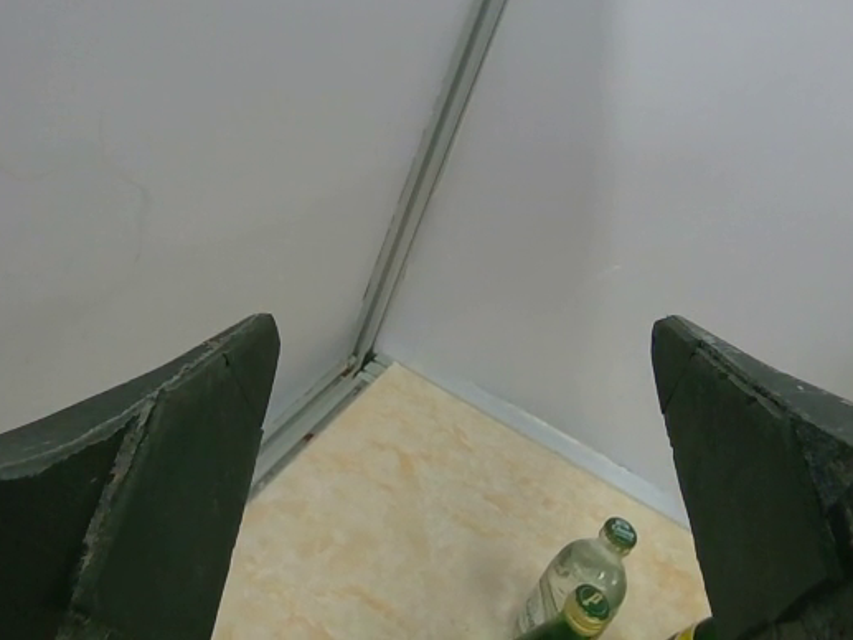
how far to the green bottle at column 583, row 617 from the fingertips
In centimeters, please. 35.1 cm
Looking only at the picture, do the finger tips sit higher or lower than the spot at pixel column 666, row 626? higher
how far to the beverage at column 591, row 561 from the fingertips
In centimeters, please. 45.0 cm
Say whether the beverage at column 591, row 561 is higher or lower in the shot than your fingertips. lower
